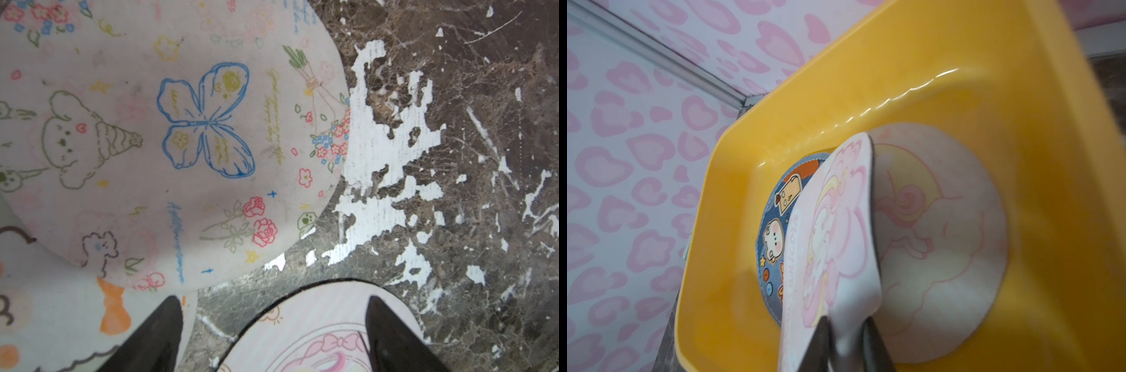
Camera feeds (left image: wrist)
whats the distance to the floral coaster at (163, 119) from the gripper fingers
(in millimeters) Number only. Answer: 97
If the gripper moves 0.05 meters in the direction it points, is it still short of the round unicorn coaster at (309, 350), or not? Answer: No.
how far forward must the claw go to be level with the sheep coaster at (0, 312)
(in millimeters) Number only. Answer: 12
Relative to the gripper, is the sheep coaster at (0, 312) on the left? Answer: Yes.
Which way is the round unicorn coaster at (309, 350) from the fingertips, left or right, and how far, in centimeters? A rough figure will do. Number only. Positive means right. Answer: 2
